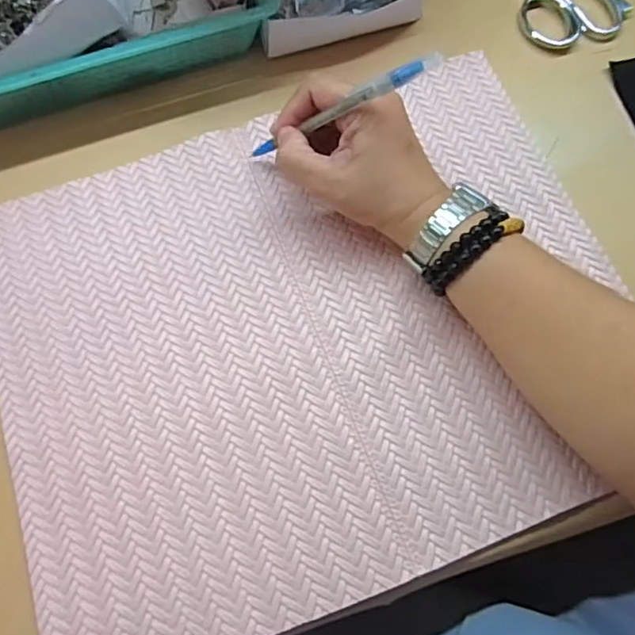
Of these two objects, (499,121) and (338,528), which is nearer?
(338,528)

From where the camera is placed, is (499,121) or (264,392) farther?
(499,121)

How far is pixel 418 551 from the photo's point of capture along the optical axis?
0.34 metres

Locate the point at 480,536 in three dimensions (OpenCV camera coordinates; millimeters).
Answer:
(90, 120, 342)

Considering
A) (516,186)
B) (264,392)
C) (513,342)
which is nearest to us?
(513,342)

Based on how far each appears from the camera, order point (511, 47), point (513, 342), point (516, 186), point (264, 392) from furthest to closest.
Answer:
point (511, 47) → point (516, 186) → point (264, 392) → point (513, 342)

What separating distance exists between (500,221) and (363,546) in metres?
0.20

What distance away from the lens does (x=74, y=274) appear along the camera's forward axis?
379 mm

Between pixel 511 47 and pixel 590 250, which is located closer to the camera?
pixel 590 250

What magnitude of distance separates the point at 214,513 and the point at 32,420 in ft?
0.41

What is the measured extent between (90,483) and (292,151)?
22.7 cm

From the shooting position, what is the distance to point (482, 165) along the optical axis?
0.41 metres

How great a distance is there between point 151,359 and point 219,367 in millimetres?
43

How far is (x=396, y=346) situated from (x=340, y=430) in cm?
6.3

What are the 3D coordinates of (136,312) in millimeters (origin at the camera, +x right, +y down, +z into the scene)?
(-116, -3, 375)

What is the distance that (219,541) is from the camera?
1.114ft

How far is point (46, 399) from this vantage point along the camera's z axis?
14.15 inches

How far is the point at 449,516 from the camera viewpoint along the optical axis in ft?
1.13

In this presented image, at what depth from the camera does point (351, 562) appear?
0.34 metres

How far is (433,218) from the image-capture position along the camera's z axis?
34.3cm

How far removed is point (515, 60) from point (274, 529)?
37.4cm

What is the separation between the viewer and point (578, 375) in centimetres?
30.1

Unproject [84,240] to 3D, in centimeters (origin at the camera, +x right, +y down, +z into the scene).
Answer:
(-15.5, -5.1, 38.4)
